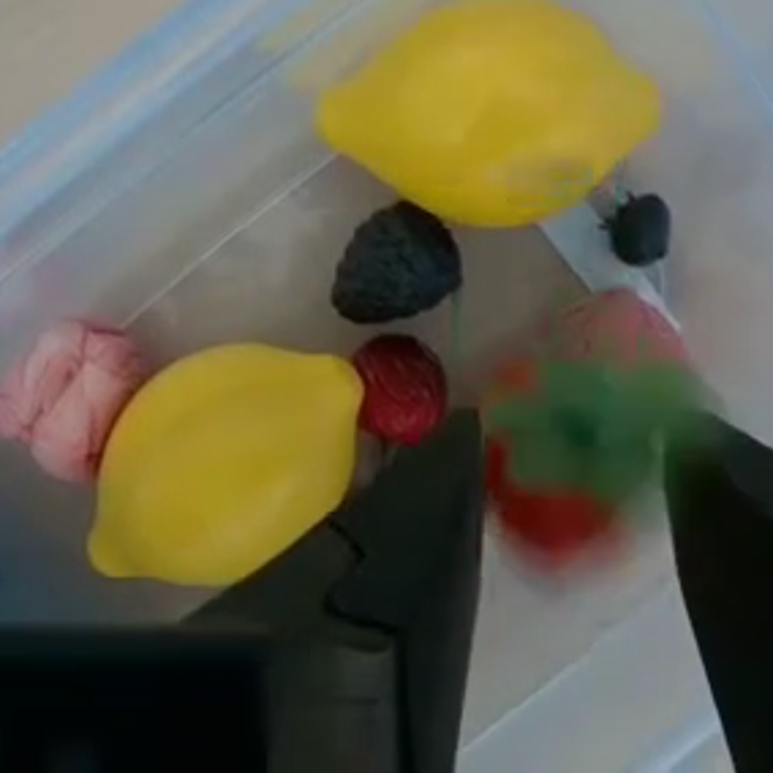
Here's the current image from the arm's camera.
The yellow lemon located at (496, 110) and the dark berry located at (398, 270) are 3.9 cm apart.
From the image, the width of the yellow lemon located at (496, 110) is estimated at 4.7 cm.
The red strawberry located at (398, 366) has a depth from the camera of 18.0 cm.
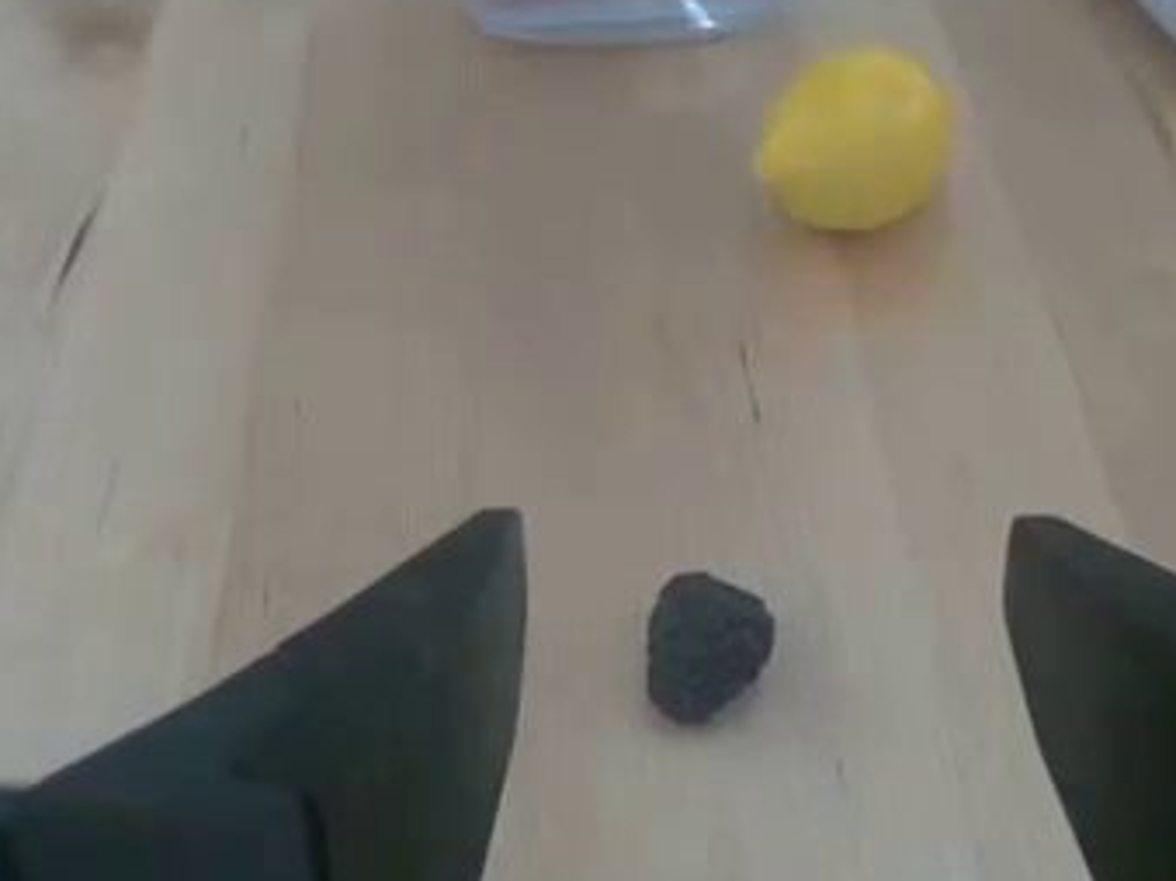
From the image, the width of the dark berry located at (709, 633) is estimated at 2.2 cm.
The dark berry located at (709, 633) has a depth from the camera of 20.9 cm.
